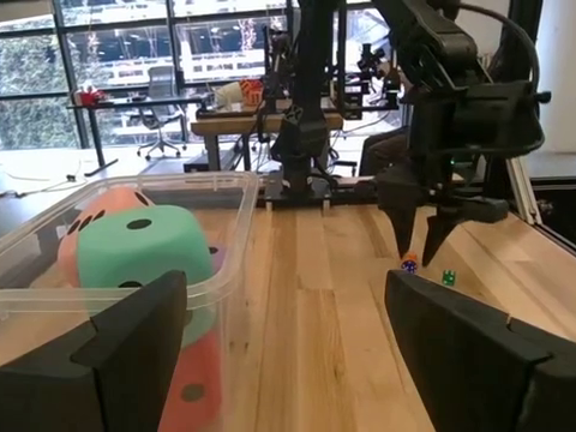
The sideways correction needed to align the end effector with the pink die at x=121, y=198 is 12.1 centimeters to the left.
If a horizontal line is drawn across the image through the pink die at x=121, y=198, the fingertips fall below it.
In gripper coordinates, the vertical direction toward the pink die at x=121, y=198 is down.
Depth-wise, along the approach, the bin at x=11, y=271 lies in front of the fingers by 15.1 centimeters.
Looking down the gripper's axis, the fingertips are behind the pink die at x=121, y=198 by 20.9 centimeters.
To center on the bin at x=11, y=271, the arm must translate left.
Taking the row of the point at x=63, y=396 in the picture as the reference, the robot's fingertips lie above it.
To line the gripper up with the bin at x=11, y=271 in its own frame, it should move 18.7 centimeters to the left and 7.5 centimeters down.
